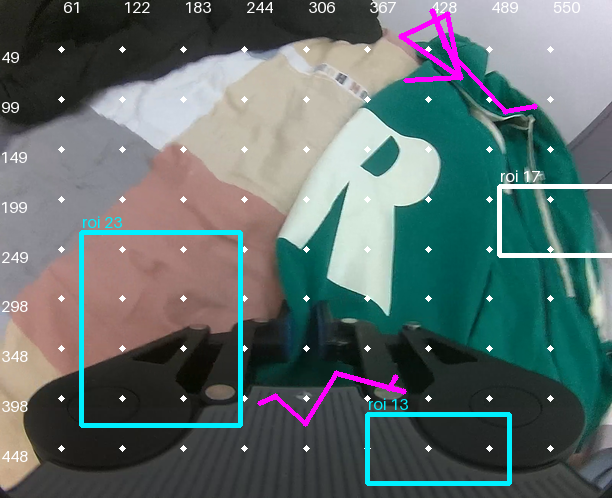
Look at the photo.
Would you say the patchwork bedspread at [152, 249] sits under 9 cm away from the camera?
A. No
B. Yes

A. No

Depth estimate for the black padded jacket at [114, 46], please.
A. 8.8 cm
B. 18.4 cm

B. 18.4 cm

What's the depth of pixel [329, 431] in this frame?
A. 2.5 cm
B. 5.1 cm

B. 5.1 cm

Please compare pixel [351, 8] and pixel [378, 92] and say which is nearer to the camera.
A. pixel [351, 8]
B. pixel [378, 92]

B. pixel [378, 92]

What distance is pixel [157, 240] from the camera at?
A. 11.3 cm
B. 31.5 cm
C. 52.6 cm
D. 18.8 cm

D. 18.8 cm

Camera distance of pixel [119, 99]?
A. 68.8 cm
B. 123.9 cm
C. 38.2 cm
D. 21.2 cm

D. 21.2 cm

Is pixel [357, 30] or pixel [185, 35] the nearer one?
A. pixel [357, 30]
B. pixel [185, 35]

B. pixel [185, 35]

